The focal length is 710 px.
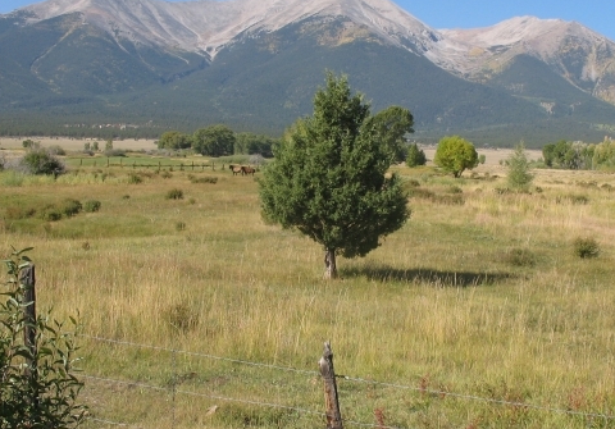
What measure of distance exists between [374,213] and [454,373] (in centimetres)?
761

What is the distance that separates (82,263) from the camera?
17.4 meters

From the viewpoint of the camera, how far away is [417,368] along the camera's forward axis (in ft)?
31.2

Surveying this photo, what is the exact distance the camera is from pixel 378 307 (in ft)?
43.8

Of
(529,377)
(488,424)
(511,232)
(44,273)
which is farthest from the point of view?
(511,232)

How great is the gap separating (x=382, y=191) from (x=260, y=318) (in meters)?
6.46

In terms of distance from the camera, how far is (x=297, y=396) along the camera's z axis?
324 inches

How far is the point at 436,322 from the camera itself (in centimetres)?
1147

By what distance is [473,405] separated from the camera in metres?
7.74

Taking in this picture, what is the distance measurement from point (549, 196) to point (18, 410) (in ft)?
131

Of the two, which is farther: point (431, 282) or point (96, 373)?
point (431, 282)

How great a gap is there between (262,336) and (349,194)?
6.43 metres

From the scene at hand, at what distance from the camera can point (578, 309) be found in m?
14.1

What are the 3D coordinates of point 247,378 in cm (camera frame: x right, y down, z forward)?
(-73, 203, 909)

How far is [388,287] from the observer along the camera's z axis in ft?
52.2

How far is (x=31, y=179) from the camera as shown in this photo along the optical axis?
48761 millimetres

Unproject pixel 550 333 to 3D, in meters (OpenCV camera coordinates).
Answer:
(3.96, 1.94, 11.43)

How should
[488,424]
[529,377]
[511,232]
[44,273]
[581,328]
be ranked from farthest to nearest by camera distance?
[511,232], [44,273], [581,328], [529,377], [488,424]

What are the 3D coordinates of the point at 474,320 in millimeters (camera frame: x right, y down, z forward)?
(2863, 1817, 12080)

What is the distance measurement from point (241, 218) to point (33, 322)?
2606 centimetres

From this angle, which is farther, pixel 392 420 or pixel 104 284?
pixel 104 284

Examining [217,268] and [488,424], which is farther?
[217,268]

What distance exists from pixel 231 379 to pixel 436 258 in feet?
43.0
